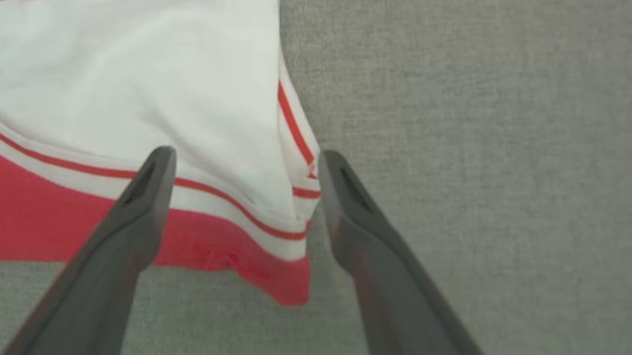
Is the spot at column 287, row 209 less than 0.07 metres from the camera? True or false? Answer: False
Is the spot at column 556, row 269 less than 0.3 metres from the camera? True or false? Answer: True
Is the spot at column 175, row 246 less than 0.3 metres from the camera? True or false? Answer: True
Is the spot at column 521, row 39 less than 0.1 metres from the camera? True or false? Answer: False
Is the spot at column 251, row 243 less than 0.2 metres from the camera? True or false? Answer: True
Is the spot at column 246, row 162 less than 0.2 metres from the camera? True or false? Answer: True
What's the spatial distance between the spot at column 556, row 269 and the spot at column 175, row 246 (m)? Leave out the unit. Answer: 0.158
